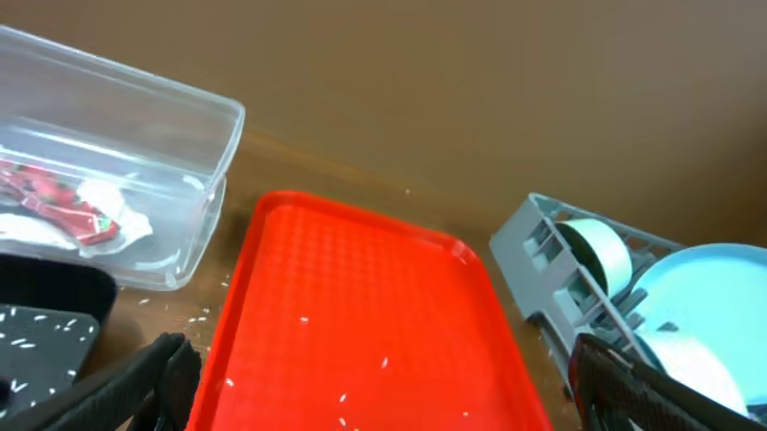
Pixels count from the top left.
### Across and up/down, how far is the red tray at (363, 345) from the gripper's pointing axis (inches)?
0.7 in to the left, 7.5 in down.

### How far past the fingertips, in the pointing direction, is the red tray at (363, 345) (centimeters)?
19.8 cm.

